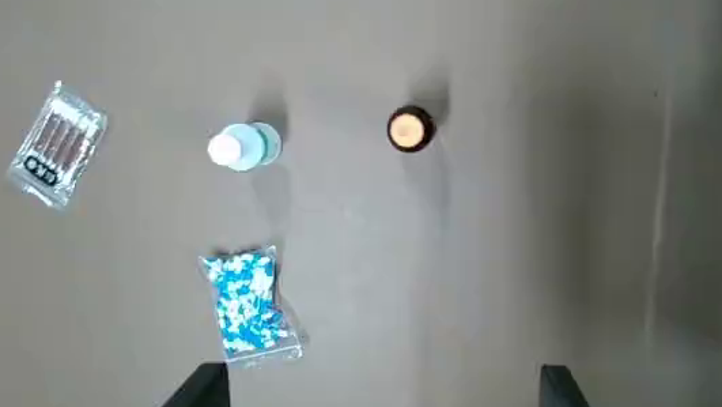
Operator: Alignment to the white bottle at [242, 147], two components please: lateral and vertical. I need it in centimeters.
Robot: 16.1 cm left / 5.8 cm up
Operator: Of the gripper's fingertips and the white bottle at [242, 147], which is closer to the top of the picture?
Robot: the white bottle at [242, 147]
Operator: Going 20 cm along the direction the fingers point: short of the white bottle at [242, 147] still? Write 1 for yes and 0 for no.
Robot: 1
